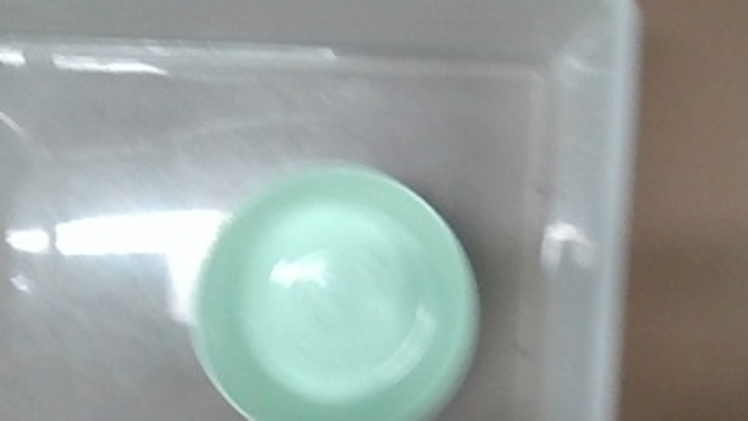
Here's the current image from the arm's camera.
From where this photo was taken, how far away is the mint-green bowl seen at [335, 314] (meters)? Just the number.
0.422
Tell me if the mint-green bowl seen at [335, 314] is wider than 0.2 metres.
no
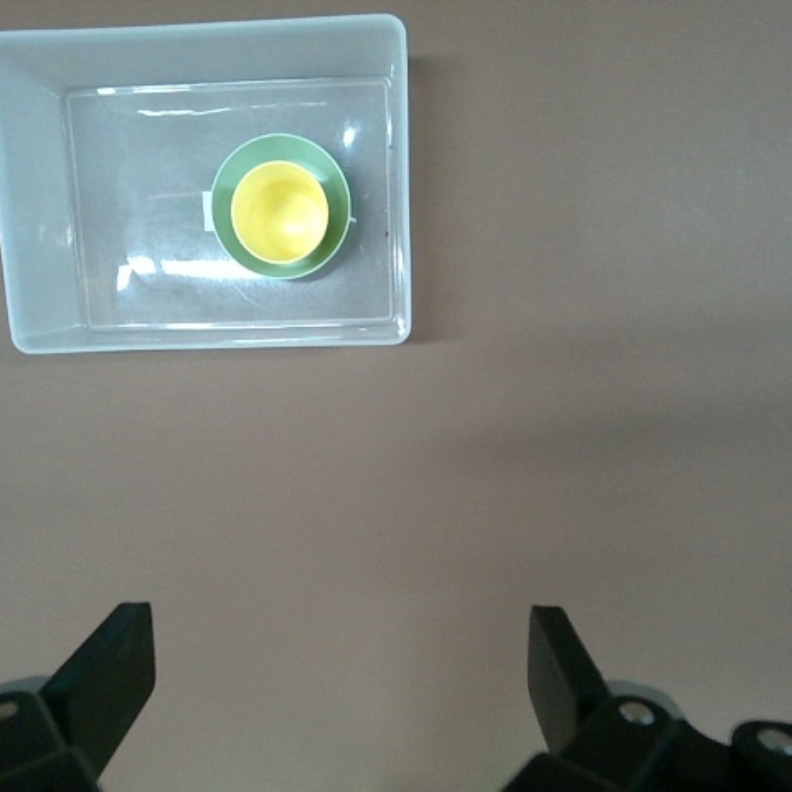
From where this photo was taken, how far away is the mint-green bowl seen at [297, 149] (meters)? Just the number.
0.543
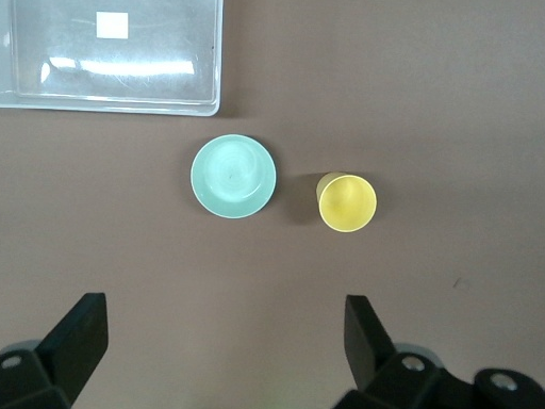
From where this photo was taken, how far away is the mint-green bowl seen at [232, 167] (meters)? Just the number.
0.623
